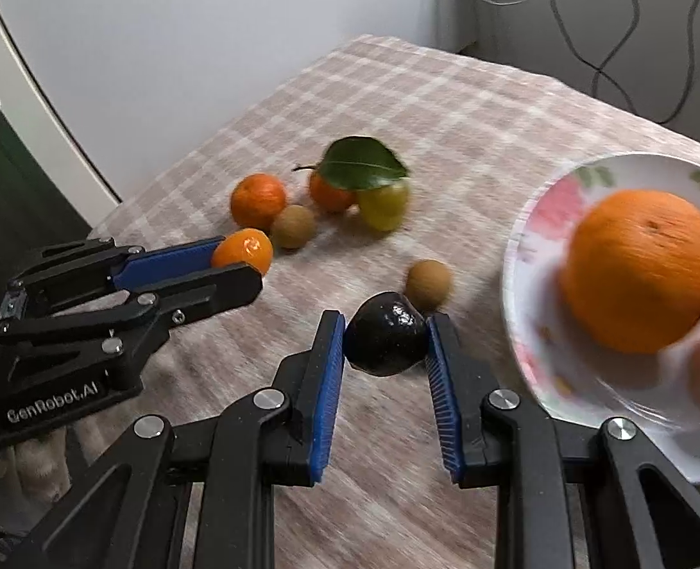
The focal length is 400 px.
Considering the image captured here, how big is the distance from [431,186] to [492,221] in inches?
1.96

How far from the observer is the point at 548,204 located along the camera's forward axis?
0.582ft

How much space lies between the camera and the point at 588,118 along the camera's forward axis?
0.242 meters

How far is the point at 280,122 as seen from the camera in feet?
1.106

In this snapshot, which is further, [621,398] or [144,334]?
[621,398]

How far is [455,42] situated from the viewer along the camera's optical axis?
0.553 metres

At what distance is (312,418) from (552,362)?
110 millimetres

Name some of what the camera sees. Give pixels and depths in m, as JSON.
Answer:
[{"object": "flowered plate", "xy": [532, 339], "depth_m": 0.148}, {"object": "dark round fruit", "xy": [386, 342], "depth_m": 0.114}]

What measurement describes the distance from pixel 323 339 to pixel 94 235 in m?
0.331

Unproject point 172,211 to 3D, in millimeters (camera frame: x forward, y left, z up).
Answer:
(305, 150, 57)

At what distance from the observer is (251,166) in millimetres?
307

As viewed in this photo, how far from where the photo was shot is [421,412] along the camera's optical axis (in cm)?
17.1

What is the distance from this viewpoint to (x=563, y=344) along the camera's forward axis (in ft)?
0.500

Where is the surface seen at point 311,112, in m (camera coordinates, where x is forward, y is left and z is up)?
(0.331, 0.037, 0.153)

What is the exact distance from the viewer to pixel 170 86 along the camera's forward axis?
0.329 metres

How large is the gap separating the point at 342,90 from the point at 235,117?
0.379ft

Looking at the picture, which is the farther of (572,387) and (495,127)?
(495,127)

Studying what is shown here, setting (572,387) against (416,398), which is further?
(416,398)
